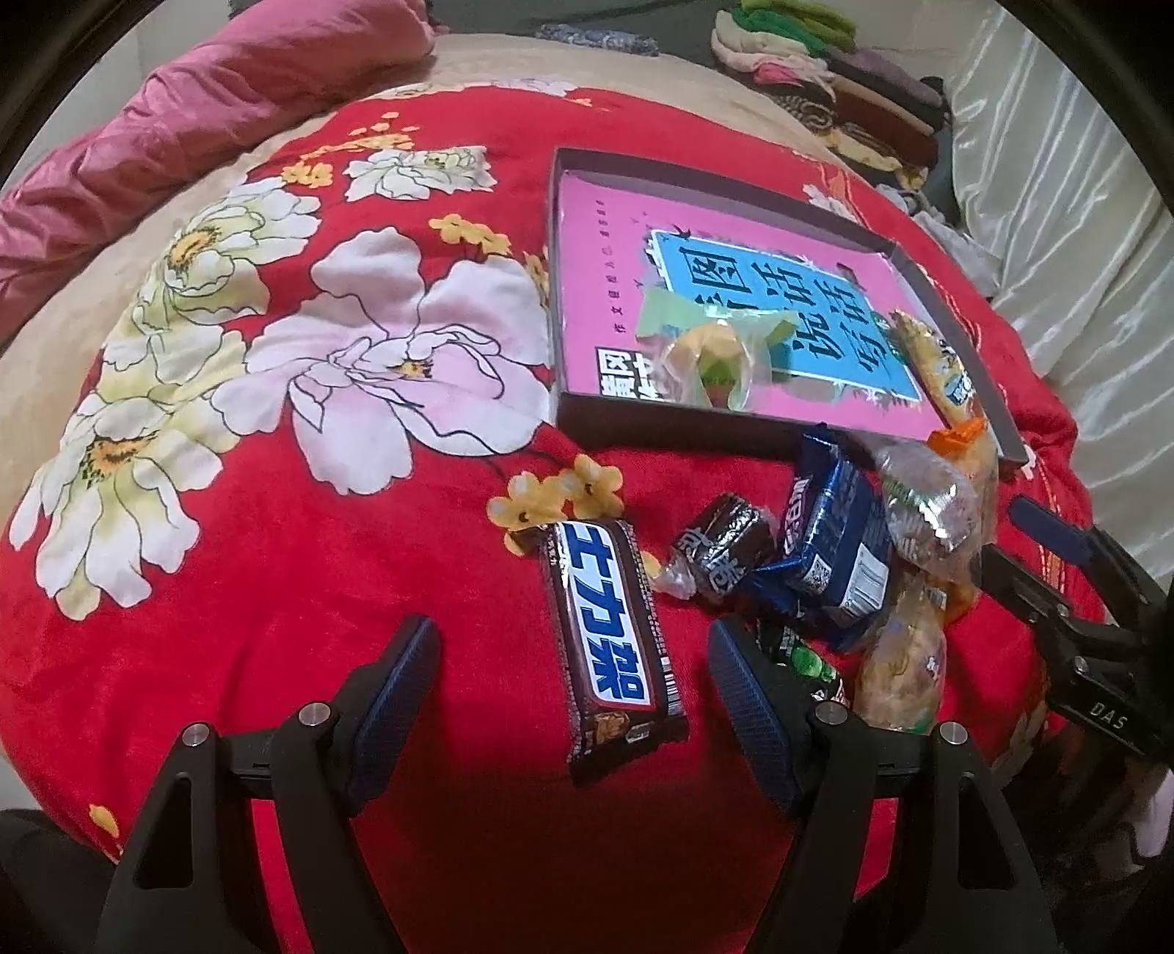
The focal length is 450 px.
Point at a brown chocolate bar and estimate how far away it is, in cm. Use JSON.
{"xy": [621, 684], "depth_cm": 11.4}
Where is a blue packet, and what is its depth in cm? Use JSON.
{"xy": [829, 568], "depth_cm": 13.3}
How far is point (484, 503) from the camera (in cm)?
13.7
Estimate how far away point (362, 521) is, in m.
0.126
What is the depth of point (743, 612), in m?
0.143
